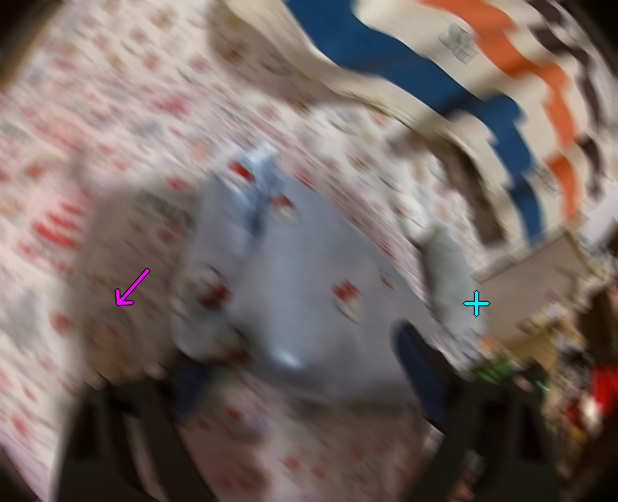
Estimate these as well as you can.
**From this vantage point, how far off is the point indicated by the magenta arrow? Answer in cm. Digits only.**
8.3

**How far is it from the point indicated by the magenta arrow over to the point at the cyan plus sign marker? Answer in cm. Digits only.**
50.1

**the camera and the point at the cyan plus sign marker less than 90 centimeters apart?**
Yes

